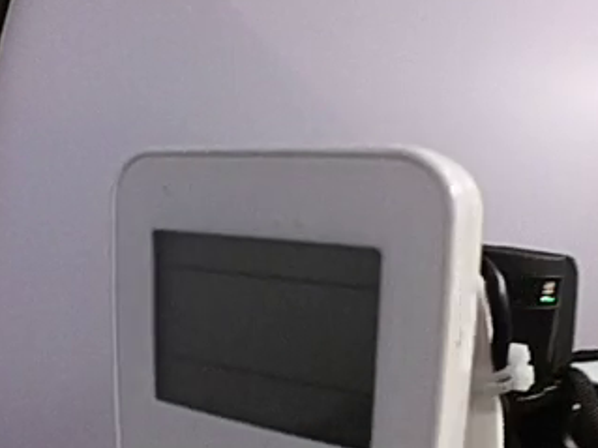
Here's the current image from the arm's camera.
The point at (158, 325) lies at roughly 4 inches from the camera.
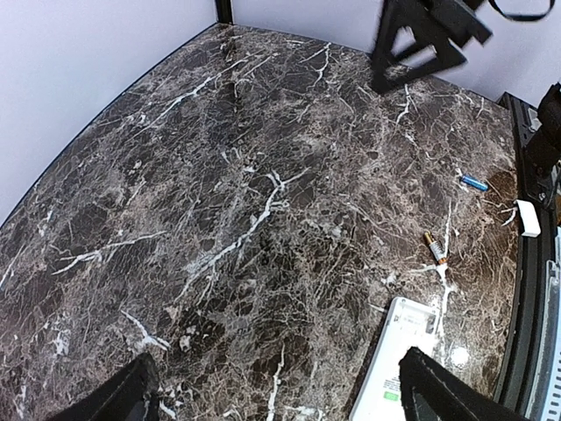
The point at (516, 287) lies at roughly 11 inches from the camera.
